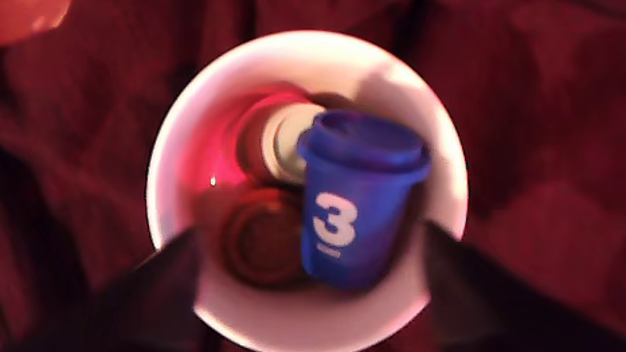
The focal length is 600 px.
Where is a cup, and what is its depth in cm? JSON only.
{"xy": [366, 161], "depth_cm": 15.3}
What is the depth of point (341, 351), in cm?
15.0
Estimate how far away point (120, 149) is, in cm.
22.0
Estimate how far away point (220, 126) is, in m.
0.184
